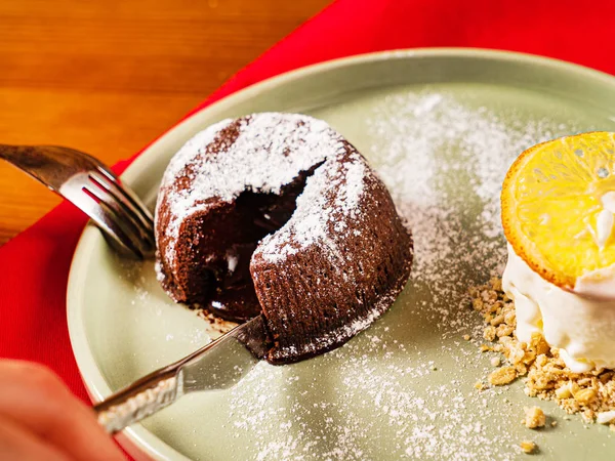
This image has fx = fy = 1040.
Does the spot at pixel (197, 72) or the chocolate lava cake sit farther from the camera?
The spot at pixel (197, 72) is further.
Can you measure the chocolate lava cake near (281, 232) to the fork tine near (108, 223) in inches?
2.3 inches
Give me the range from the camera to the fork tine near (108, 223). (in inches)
That's 12.5 inches.
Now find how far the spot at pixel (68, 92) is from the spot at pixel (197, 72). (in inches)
That's roughly 2.0 inches.
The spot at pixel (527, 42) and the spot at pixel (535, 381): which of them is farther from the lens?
The spot at pixel (527, 42) sits farther back.
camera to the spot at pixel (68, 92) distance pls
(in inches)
It's about 16.3 inches away.
